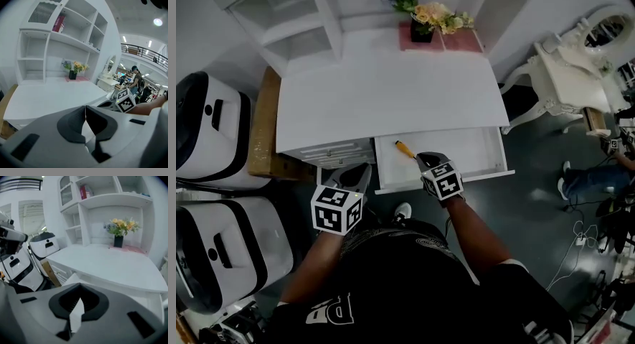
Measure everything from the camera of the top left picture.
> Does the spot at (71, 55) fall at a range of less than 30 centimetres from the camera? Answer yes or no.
No.
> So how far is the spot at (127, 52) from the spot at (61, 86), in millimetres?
4907
